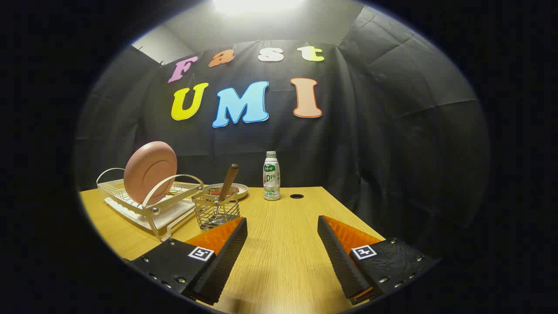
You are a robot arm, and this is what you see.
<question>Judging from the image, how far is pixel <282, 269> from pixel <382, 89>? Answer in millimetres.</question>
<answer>Close to 881 millimetres.</answer>
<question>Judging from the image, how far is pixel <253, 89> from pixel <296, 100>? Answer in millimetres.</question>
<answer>Close to 261 millimetres.</answer>
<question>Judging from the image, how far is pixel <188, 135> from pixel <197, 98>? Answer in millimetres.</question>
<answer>Close to 288 millimetres.</answer>
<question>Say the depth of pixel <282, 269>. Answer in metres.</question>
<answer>That's 0.142 metres.</answer>
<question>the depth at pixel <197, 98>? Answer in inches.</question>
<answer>It's about 27.7 inches away.</answer>
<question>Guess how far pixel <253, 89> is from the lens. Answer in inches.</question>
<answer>Roughly 27.7 inches.</answer>
